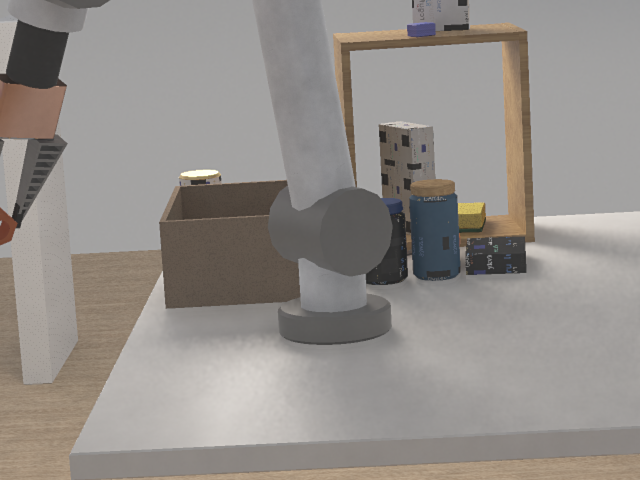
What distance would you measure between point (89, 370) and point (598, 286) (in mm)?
3333

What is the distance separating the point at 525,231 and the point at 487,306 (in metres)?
0.425

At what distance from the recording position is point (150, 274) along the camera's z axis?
7.013 m

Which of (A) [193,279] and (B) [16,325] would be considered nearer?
(A) [193,279]

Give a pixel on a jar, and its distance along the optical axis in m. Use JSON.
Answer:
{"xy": [434, 230], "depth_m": 2.603}

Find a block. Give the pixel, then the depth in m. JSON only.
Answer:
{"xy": [421, 29], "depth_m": 2.797}

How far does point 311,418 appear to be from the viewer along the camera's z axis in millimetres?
1992

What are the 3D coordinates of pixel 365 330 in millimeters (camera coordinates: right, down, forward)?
(56, 111, 2302)

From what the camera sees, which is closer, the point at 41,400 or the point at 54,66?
the point at 54,66

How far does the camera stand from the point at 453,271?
2.622 m

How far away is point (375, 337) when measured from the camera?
7.603 feet

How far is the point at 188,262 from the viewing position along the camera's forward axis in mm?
2535

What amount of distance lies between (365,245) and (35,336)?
131.56 inches

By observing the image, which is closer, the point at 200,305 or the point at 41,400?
the point at 200,305

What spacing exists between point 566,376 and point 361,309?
326 millimetres

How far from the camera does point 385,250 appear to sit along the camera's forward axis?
2.319m

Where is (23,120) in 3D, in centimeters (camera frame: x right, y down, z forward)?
(-32.1, -12.9, 202.6)

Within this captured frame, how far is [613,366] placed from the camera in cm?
212.7

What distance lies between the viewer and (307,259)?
7.603 ft
